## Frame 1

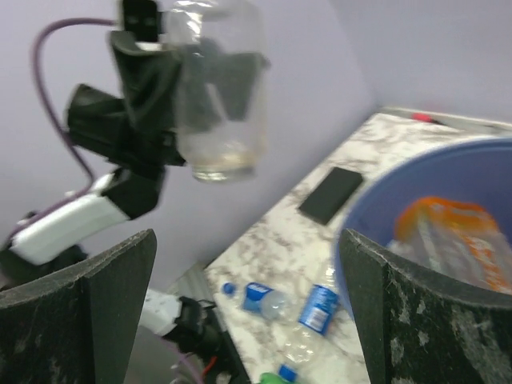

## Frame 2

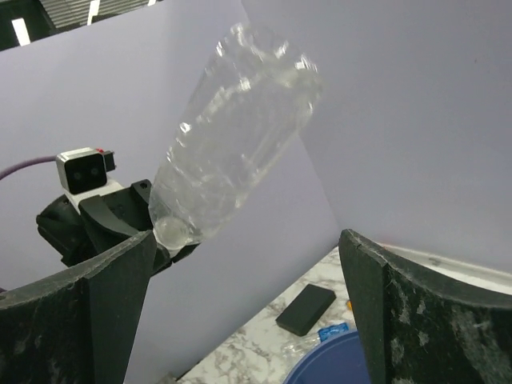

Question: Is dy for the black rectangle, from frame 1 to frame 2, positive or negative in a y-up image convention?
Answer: Negative

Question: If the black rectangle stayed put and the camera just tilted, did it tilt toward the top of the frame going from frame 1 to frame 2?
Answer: Yes

